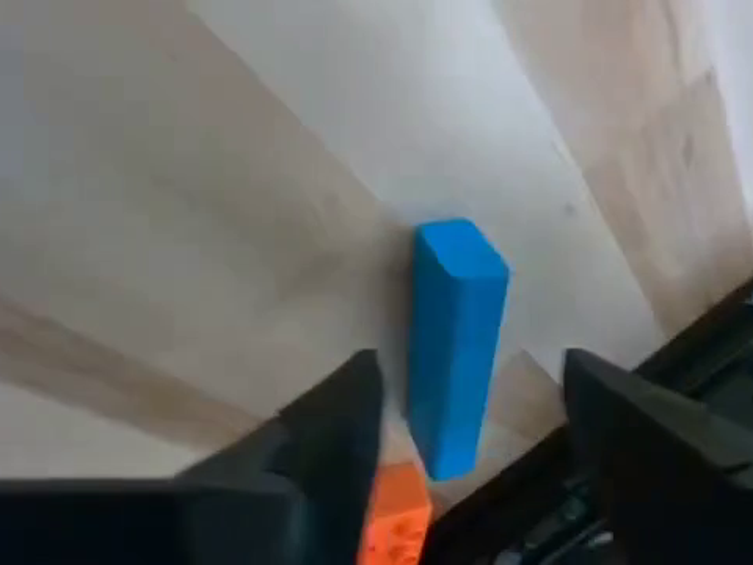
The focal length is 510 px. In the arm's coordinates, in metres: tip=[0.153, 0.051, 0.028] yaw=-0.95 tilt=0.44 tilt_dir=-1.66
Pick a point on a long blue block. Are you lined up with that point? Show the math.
Long blue block: at (457, 346)
Where the gripper would land: (466, 344)
Offset right in the picture ≈ -0.001 m
Offset up in the picture ≈ 0.000 m
Picture right, in the arm's axes = (cos(yaw), sin(yaw)) = (cos(-0.95), sin(-0.95)) = (0.582, -0.813)
Picture up, in the arm's axes = (-sin(yaw), cos(yaw)) = (0.813, 0.582)
Move = offset right · picture right + offset up · picture up = -0.001 · (0.582, -0.813) + 0.000 · (0.813, 0.582) = (-0.001, 0.001) m
Goal = tip + move = (0.153, 0.051) + (-0.001, 0.001) = (0.152, 0.052) m
Length of the move = √((-0.001)² + 0.001²) = 0.001 m
Lined up (within 0.02 m)? 0.001 < 0.02, so yes
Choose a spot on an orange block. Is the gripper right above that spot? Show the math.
Orange block: at (392, 526)
Where the gripper would land: (466, 344)
Offset right in the picture ≈ -0.019 m
Offset up in the picture ≈ -0.085 m
Picture right, in the arm's axes = (cos(yaw), sin(yaw)) = (cos(-0.95), sin(-0.95)) = (0.582, -0.813)
Picture up, in the arm's axes = (-sin(yaw), cos(yaw)) = (0.813, 0.582)
Move = offset right · picture right + offset up · picture up = -0.019 · (0.582, -0.813) + (-0.085) · (0.813, 0.582) = (-0.080, -0.034) m
Goal = tip + move = (0.153, 0.051) + (-0.080, -0.034) = (0.073, 0.017) m
Length of the move = √((-0.080)² + (-0.034)²) = 0.087 m
Lined up (within 0.02 m)? 0.087 ≥ 0.02, so no
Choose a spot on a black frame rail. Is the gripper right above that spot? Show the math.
Black frame rail: at (742, 320)
Where the gripper would land: (466, 344)
Offset right in the picture ≈ 0.125 m
Offset up in the picture ≈ -0.047 m (measured in the arm's xy plane; from this camera angle, the point appears above the landing spot)
Picture right, in the arm's axes = (cos(yaw), sin(yaw)) = (cos(-0.95), sin(-0.95)) = (0.582, -0.813)
Picture up, in the arm's axes = (-sin(yaw), cos(yaw)) = (0.813, 0.582)
Move = offset right · picture right + offset up · picture up = 0.125 · (0.582, -0.813) + (-0.047) · (0.813, 0.582) = (0.035, -0.129) m
Goal = tip + move = (0.153, 0.051) + (0.035, -0.129) = (0.188, -0.078) m
Length of the move = √(0.035² + (-0.129)²) = 0.134 m
Lined up (within 0.02 m)? 0.134 ≥ 0.02, so no
